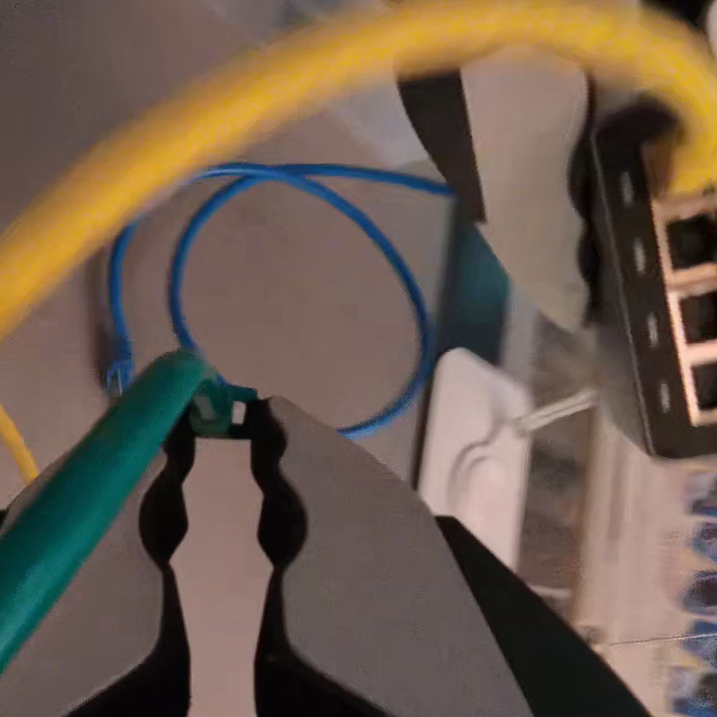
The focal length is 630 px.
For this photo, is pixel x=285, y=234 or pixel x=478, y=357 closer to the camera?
pixel x=285, y=234
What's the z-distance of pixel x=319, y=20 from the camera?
37.9 centimeters
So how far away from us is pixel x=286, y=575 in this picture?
8.1 centimeters
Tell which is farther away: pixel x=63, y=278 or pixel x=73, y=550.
pixel x=63, y=278
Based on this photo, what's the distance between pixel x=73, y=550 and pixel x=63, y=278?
25.5 centimeters
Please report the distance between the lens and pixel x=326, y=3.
36.8 centimeters
